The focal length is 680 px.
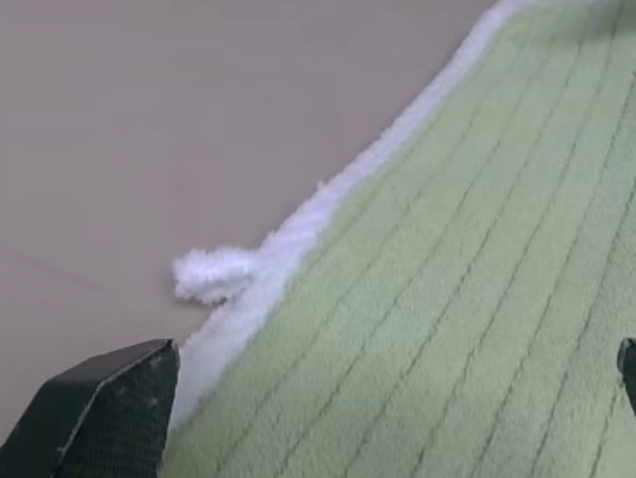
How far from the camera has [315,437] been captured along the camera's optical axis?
0.151m

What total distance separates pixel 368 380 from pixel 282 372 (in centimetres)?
2.1

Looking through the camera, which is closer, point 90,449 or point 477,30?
point 90,449

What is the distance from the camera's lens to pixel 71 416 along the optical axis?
0.068m

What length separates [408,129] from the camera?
0.818 ft

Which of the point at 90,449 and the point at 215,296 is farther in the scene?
the point at 215,296

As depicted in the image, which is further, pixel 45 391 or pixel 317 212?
pixel 317 212

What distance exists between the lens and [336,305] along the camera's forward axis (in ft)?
0.606

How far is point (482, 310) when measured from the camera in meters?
0.184

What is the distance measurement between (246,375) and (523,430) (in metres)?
0.067

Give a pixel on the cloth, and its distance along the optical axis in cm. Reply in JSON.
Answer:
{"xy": [471, 410], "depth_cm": 15.8}

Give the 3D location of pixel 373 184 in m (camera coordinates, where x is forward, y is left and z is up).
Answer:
(0.226, -0.018, 0.017)

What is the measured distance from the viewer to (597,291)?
19.3 cm

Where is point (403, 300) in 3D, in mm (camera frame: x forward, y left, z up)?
(187, -24, -17)

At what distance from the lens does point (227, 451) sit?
14.7 centimetres

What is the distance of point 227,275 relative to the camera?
7.60 inches

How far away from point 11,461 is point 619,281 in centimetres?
17.9

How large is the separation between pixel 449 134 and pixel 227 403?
0.445 feet
